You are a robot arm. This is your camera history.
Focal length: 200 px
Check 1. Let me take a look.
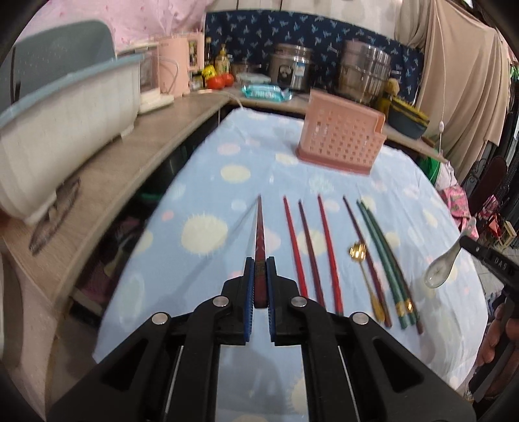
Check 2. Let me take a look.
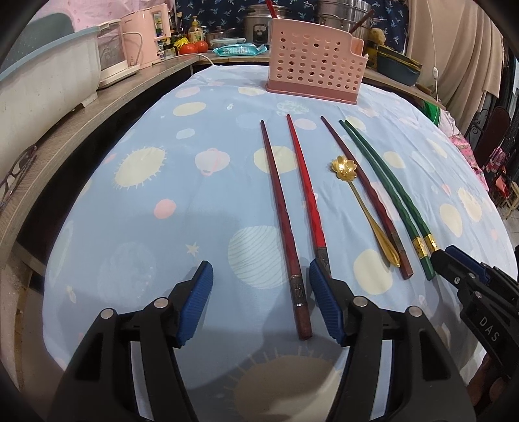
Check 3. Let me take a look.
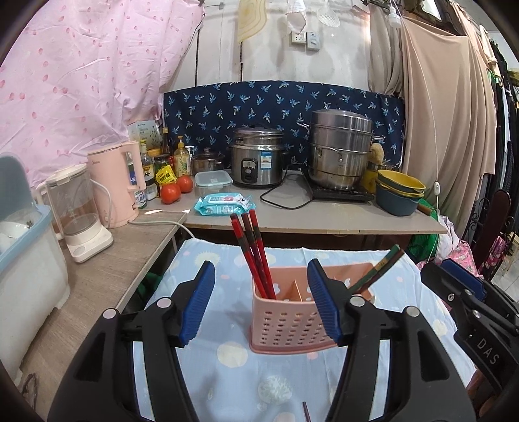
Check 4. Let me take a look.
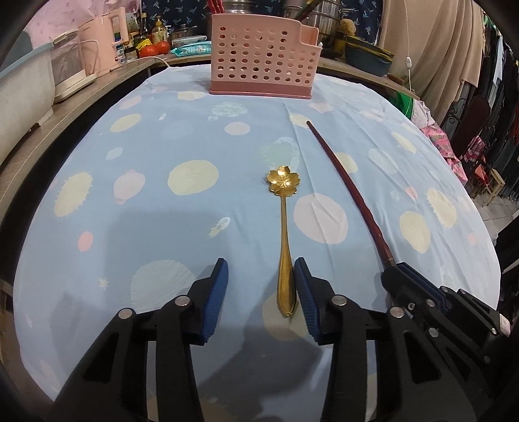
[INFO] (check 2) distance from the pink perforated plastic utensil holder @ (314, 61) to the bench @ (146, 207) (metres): 0.340
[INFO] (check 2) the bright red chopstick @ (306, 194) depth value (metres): 0.163
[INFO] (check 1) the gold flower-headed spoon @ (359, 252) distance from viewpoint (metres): 0.254
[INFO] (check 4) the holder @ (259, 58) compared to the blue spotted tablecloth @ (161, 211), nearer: blue spotted tablecloth
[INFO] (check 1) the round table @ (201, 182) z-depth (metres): 0.325
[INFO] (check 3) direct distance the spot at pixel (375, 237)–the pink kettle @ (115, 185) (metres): 0.979
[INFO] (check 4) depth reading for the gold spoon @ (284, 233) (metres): 0.144
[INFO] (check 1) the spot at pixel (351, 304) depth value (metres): 0.205
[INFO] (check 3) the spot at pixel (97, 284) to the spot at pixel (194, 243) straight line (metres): 0.294
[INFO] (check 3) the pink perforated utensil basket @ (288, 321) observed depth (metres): 0.227
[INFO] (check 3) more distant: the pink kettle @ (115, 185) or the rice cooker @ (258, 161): rice cooker
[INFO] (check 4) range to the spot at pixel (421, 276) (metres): 0.100
